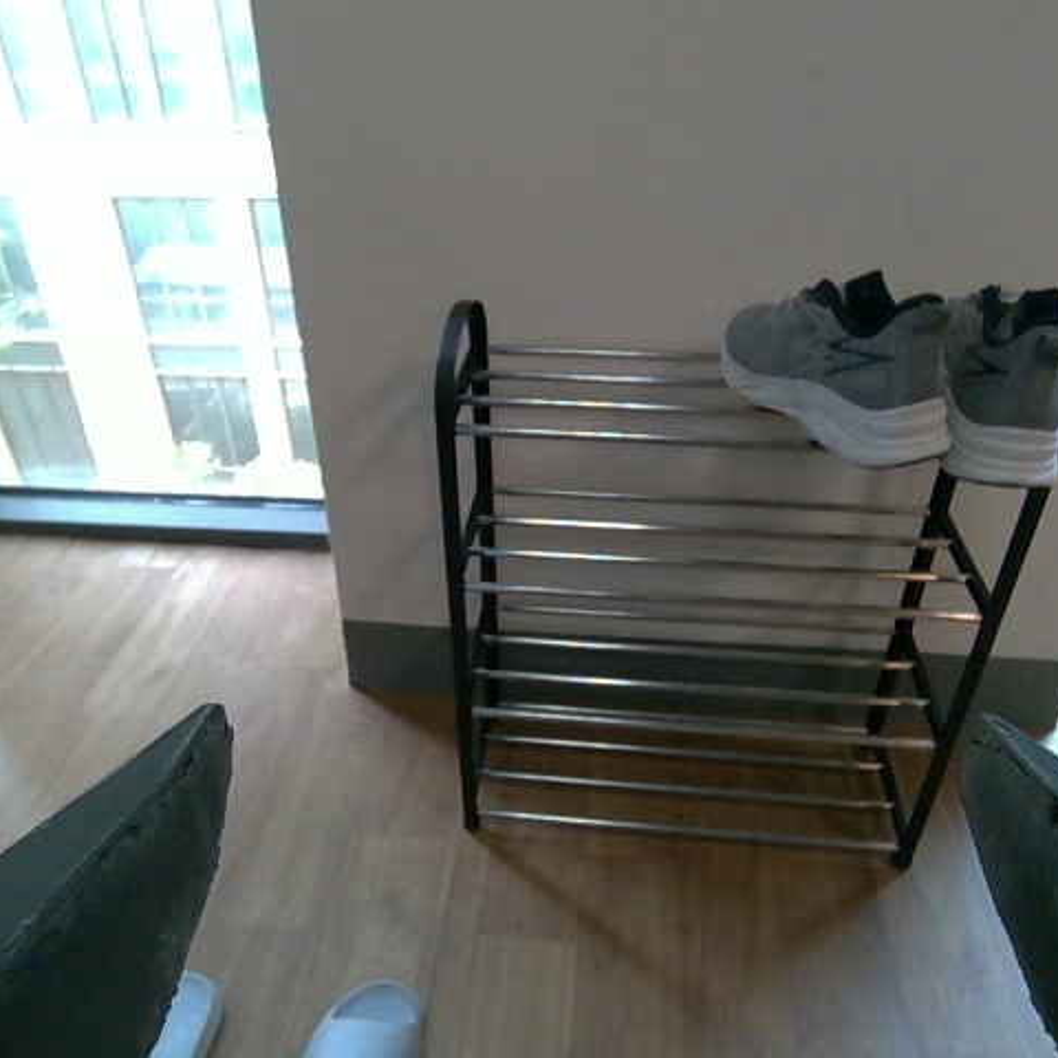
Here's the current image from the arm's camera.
Question: If you sort the grey sneaker at pixel (x=845, y=362) and the outer sneaker at pixel (x=1006, y=347) by negative x ascending, which is at index 0, the outer sneaker at pixel (x=1006, y=347) or the grey sneaker at pixel (x=845, y=362)?
a) the grey sneaker
b) the outer sneaker
Answer: b

Question: Suppose a light puff of air blows the grey sneaker at pixel (x=845, y=362) slightly toward the camera's left. Do the grey sneaker at pixel (x=845, y=362) and the outer sneaker at pixel (x=1006, y=347) end up closer together or further apart?
a) closer together
b) further apart
Answer: b

